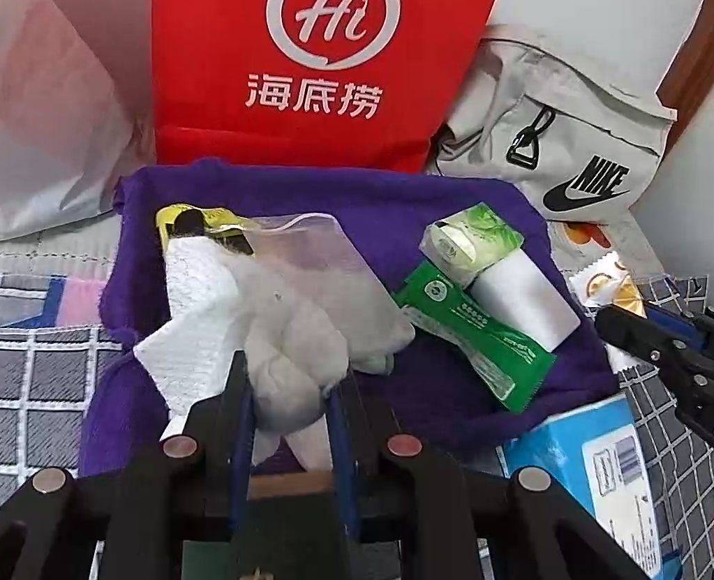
closer to viewer the white sponge block at [526, 302] vs the red paper bag at [331, 2]: the red paper bag
the green tissue pack at [470, 236] z distance from camera: 33 cm
viewer distance to the white glove at [296, 365]: 12 cm
proximity winner the green wipes packet at [477, 337] vs the grey Nike bag at [561, 128]: the green wipes packet
estimated depth of the blue box at [603, 470]: 21 cm
